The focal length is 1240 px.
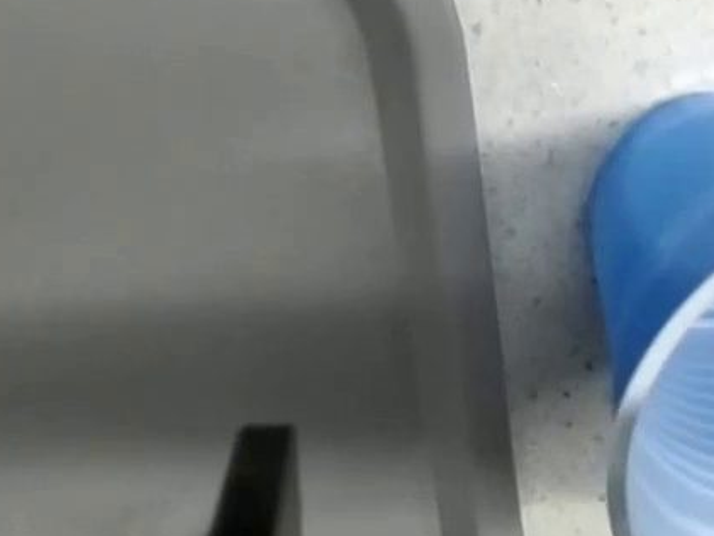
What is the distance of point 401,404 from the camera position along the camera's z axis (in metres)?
0.31

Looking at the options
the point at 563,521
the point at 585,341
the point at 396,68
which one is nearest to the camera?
the point at 396,68

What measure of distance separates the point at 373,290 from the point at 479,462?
0.163ft

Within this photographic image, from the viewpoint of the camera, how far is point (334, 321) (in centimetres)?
30.2

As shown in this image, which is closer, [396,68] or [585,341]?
[396,68]

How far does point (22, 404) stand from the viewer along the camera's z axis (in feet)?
1.01

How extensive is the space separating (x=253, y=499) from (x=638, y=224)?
121 millimetres

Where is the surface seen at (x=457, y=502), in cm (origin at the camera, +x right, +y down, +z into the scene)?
(2.6, 6.0, 31.4)

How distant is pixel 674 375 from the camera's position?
28.0cm

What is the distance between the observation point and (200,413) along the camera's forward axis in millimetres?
310

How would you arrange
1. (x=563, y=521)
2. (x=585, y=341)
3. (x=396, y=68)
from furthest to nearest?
(x=563, y=521) > (x=585, y=341) > (x=396, y=68)

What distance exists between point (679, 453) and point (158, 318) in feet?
0.42

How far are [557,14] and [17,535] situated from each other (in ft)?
0.61

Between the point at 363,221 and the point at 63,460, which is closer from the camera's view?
the point at 363,221

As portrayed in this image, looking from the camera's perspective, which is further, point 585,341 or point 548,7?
point 585,341

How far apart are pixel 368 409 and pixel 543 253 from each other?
0.193ft

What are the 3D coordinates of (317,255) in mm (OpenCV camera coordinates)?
(-9, -3, 295)

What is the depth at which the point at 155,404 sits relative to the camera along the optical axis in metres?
0.31

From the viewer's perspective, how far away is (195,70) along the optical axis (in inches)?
10.96

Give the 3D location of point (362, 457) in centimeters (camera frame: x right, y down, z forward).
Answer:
(0.1, 4.9, 31.6)

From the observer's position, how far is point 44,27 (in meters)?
0.27

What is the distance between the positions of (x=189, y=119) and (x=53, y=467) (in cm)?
9.7

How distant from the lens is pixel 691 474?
0.24 meters
